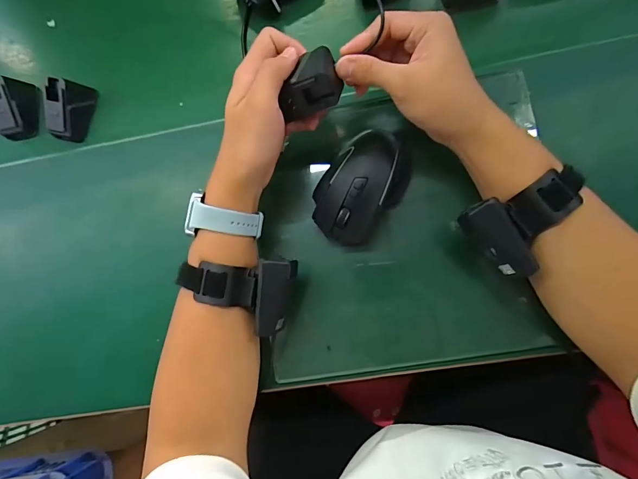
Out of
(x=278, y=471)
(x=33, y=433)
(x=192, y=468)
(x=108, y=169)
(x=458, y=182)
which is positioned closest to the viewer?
(x=192, y=468)

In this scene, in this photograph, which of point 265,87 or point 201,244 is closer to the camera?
point 265,87

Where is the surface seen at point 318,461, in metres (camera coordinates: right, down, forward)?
(-0.001, 0.370, 0.604)

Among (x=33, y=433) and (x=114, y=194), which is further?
(x=33, y=433)

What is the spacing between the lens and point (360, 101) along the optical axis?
1.275 feet

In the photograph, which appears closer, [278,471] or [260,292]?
[260,292]

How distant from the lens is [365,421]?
1.978 ft

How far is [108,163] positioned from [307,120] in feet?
0.80

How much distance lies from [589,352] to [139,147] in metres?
0.50

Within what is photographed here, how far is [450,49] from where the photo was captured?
0.933 ft

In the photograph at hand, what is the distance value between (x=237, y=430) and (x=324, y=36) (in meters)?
0.42

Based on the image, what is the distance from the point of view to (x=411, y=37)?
296 millimetres

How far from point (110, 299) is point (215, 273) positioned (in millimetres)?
207

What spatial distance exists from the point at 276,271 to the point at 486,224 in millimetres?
177

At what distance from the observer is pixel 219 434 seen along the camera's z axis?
0.30 meters

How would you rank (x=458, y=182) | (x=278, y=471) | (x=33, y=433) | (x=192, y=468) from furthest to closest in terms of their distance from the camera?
(x=33, y=433) → (x=278, y=471) → (x=458, y=182) → (x=192, y=468)

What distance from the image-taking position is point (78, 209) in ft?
1.35

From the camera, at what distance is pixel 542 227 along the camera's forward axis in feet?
0.94

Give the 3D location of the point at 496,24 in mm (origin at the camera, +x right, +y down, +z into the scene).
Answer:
(210, -254, 428)

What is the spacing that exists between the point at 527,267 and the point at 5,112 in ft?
1.88

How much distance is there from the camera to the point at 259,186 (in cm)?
32.6

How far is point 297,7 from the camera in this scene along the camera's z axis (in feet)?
1.42

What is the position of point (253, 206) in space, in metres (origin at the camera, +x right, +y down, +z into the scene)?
(-0.060, -0.031, 0.331)
